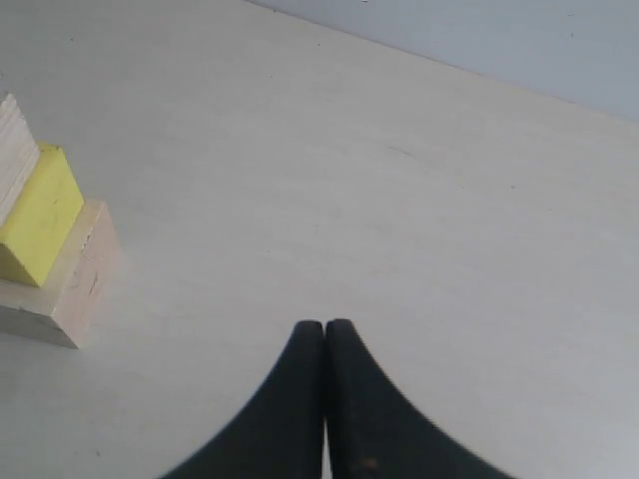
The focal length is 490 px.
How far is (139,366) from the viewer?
1.166 feet

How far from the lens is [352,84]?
530 mm

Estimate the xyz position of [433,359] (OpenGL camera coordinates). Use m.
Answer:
(0.094, -0.114, -0.403)

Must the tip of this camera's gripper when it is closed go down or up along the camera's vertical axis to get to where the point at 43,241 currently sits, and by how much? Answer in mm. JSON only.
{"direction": "up", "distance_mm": 22}

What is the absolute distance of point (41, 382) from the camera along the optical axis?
1.109 feet

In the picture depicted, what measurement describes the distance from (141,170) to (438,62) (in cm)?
35.6

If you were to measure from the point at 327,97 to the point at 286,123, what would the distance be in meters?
0.060

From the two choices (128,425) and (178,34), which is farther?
(178,34)

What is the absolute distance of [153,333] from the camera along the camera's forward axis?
368mm

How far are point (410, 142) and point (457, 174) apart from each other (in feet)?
0.189

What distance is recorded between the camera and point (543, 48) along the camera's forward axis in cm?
53.2

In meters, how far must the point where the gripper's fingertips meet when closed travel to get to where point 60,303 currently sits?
0.228

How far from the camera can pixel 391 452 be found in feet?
0.216

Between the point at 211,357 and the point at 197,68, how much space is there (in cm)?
28.8

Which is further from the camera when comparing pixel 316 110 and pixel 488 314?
pixel 316 110

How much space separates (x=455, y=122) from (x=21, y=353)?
450 mm

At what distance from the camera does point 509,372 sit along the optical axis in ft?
1.348

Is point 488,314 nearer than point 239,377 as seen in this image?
No

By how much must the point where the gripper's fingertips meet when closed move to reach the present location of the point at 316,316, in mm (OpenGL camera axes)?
(-3, -45, -279)

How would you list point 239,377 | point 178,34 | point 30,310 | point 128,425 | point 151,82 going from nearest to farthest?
point 30,310 < point 128,425 < point 239,377 < point 151,82 < point 178,34

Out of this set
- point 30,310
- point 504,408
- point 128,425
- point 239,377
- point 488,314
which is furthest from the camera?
point 488,314

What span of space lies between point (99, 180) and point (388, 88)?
12.17 inches

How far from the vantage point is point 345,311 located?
407 millimetres

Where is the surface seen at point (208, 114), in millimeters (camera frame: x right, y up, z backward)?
(-105, 101, -472)

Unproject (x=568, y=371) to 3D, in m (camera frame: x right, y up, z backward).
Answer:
(0.213, -0.129, -0.423)

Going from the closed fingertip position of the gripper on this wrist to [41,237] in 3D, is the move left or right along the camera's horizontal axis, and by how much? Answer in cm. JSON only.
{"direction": "left", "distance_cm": 15.1}

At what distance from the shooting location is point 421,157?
0.502 metres
